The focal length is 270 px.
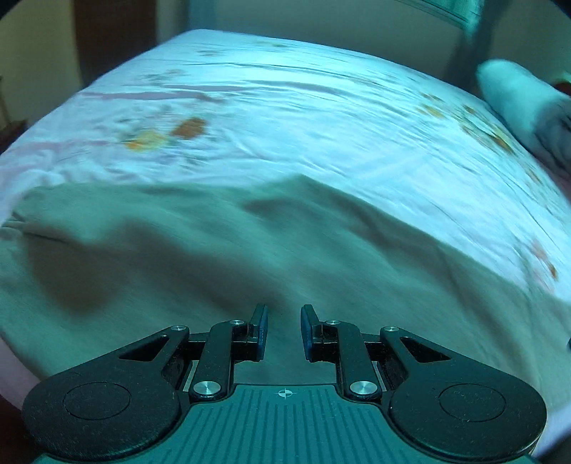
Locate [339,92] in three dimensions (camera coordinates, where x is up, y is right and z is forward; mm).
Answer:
(333, 118, 503)

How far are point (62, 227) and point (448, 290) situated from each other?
38.9 centimetres

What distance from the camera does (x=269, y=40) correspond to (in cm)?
89.0

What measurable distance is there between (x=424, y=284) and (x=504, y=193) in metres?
0.360

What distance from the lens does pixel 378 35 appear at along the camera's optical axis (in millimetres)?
1175

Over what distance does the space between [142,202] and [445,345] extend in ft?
1.029

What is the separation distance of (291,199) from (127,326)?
0.603ft

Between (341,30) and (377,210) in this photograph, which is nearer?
(377,210)

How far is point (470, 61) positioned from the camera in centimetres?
105.4

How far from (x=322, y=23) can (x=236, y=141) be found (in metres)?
1.456

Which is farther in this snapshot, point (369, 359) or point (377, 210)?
point (377, 210)

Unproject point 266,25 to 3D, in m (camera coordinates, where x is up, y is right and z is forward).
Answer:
(1.332, -0.114, 1.199)

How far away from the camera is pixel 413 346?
80 mm

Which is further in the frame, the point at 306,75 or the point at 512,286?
the point at 306,75

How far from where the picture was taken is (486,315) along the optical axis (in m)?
0.212

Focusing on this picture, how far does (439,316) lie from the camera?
208 mm

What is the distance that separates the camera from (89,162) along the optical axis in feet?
0.989

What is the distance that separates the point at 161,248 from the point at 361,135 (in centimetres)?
34.8

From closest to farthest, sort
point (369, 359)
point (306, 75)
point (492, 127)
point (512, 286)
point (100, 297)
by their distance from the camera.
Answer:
point (369, 359), point (100, 297), point (512, 286), point (306, 75), point (492, 127)

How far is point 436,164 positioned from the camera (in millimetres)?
388

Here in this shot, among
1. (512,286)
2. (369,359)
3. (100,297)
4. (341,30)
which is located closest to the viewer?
(369,359)

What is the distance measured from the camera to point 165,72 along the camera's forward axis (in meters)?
0.523

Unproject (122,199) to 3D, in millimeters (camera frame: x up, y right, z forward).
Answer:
(48, -167, 235)
